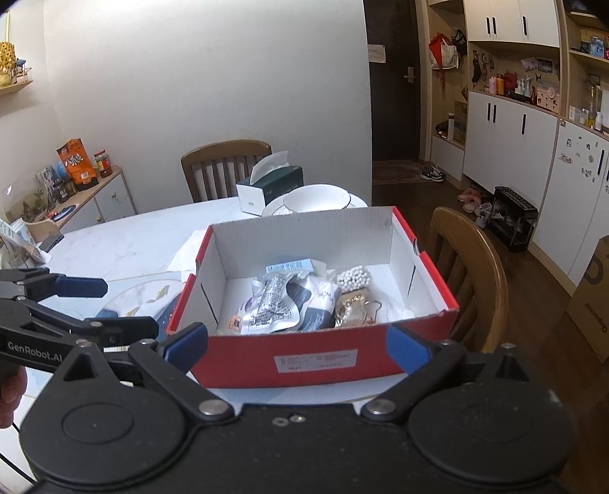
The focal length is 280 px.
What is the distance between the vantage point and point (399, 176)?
261.2 cm

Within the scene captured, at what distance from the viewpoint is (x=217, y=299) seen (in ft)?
1.310

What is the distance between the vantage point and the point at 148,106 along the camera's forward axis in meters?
1.055

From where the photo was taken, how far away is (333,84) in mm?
1106

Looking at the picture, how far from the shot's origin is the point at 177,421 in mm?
48

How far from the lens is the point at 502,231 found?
1659 mm

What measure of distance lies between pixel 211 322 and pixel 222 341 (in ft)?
0.405

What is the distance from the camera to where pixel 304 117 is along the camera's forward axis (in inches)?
47.07

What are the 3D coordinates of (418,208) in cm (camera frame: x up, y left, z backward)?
(41.0, -95.9, -210.8)

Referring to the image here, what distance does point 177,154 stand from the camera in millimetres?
1225

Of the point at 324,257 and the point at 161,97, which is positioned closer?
the point at 324,257

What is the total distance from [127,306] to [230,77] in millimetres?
1078

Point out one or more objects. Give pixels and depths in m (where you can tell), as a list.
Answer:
- wooden chair (471, 274): 0.460 m
- binder clip (372, 307)

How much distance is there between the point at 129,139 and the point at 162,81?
33.4cm

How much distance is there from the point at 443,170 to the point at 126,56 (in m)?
2.849

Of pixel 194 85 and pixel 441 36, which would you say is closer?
pixel 194 85

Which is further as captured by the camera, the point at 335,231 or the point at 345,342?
the point at 335,231

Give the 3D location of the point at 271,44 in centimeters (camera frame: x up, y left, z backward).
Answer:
(94.0, 11.8, -96.8)
